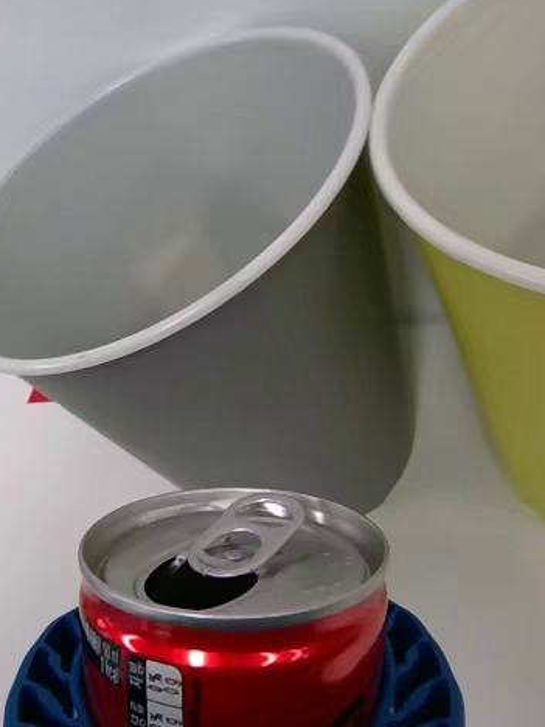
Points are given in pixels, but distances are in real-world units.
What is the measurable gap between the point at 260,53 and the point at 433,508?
266mm

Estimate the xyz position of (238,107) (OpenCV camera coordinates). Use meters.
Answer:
(-0.018, -0.132, 0.325)

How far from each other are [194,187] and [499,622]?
29.7 cm

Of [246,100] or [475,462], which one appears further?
[475,462]

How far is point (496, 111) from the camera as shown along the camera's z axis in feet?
0.93

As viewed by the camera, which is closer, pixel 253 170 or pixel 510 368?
pixel 510 368

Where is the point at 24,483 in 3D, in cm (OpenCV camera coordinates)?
(-21.1, 10.2, 50.0)

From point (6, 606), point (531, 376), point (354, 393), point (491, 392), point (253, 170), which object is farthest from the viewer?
point (6, 606)

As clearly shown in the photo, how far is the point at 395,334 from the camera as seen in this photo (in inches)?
12.59

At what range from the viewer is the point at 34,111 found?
36.3 centimetres

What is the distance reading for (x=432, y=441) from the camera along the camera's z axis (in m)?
0.40

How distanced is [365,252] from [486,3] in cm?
10.9

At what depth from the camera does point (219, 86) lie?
321 millimetres

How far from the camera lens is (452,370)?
426 mm

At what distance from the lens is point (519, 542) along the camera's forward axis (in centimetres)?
34.2

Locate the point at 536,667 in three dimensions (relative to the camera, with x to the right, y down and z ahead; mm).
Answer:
(132, 152, 303)

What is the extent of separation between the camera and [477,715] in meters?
0.30

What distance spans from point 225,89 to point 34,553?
35.3 cm

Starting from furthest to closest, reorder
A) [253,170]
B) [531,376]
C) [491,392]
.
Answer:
[253,170]
[491,392]
[531,376]

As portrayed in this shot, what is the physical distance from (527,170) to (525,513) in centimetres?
18.4

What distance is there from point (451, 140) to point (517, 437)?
5.12 inches

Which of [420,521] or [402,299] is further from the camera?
[402,299]

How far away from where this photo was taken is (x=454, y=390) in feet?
1.36
